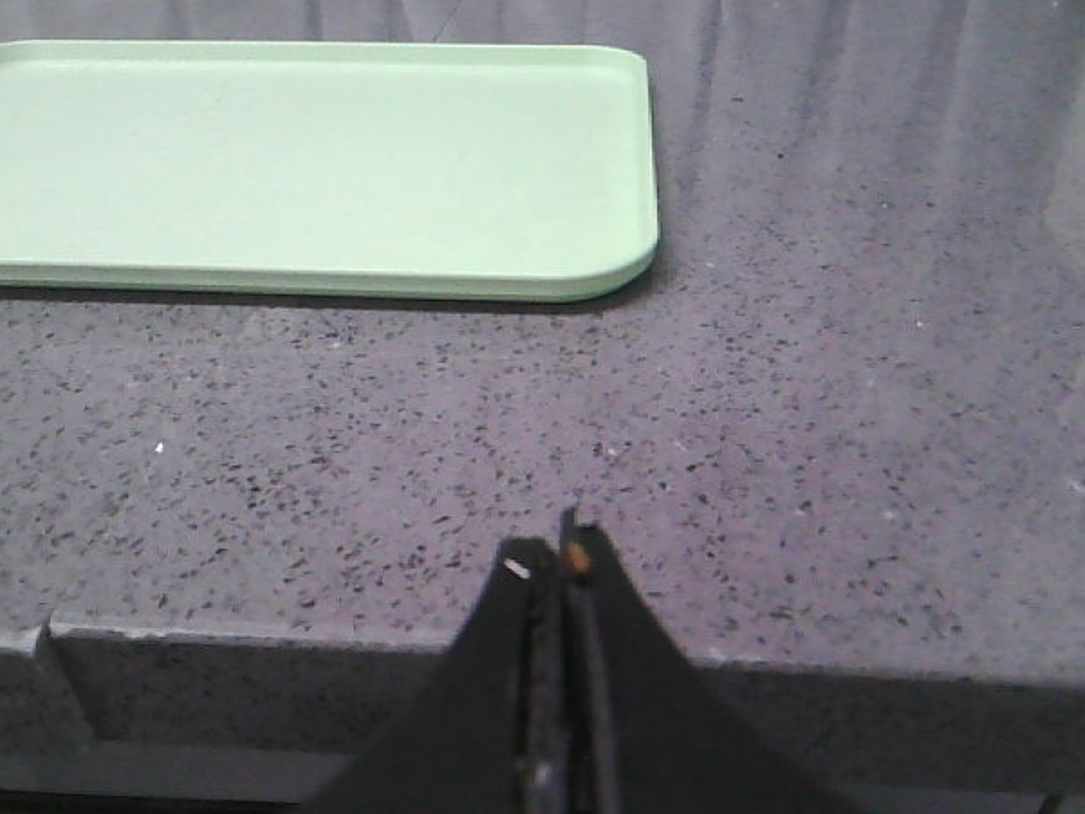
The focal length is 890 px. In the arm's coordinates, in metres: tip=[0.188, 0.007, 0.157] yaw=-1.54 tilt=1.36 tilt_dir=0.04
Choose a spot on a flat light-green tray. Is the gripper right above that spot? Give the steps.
Flat light-green tray: pixel (329, 165)
Spot straight below the gripper: below the picture
Gap right in the picture ≈ -0.095 m
Gap up in the picture ≈ 0.280 m
Picture right, in the arm's axes = (cos(yaw), sin(yaw)) = (cos(-1.54), sin(-1.54)) = (0.031, -1.000)
Picture up, in the arm's axes = (-sin(yaw), cos(yaw)) = (1.000, 0.031)
Move = gap right × picture right + gap up × picture up = -0.095 × (0.031, -1.000) + 0.280 × (1.000, 0.031) = (0.277, 0.104) m
Target = tip + move = (0.188, 0.007) + (0.277, 0.104) = (0.465, 0.111) m
Length of the move = √(0.277² + 0.104²) = 0.296 m
Lined up (within 0.02 m)? 0.296 ≥ 0.02, so no
